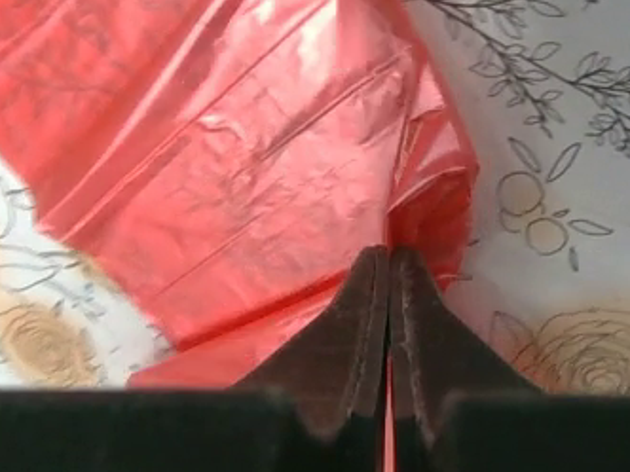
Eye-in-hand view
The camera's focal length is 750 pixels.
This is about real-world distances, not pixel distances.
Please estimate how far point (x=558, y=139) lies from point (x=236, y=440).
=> My estimate is 4.6 inches.
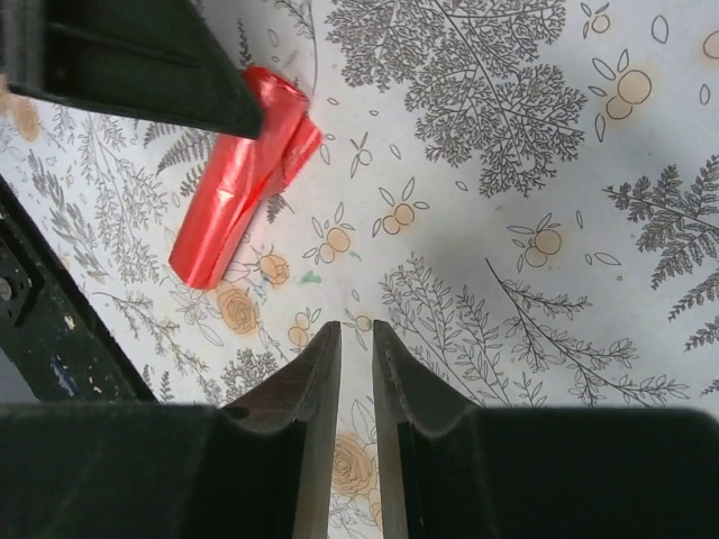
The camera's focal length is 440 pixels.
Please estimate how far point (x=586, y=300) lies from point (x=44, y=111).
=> My estimate is 13.8 inches.
